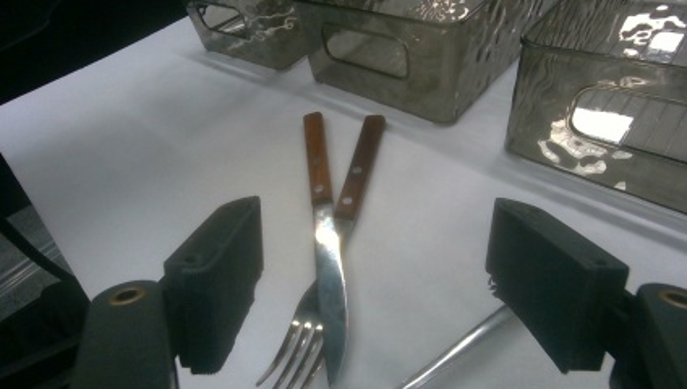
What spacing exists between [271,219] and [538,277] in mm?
179

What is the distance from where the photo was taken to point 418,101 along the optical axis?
263 millimetres

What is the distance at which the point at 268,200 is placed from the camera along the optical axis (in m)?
0.246

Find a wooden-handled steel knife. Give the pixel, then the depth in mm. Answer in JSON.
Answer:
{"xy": [324, 268], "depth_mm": 193}

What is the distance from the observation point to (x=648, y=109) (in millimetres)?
168

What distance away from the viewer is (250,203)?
0.092 m

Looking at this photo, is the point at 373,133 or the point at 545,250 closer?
the point at 545,250

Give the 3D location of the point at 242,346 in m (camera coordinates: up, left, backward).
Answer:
(-0.077, 0.052, -0.179)

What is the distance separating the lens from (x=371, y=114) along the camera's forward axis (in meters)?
0.290

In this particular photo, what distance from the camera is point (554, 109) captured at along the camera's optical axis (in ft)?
0.629

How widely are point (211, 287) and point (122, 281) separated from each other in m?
0.196

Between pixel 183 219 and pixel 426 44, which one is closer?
pixel 426 44

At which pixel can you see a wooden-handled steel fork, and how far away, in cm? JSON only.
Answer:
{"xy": [352, 190], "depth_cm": 22.4}

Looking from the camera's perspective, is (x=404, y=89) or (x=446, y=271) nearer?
(x=446, y=271)

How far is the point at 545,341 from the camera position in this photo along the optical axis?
78 millimetres

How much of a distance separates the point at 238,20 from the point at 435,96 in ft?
0.728

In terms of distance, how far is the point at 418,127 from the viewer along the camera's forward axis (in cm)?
26.9

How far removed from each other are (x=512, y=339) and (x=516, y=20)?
23.1 centimetres

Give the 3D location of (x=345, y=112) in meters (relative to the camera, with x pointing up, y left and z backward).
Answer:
(0.069, -0.002, -0.298)
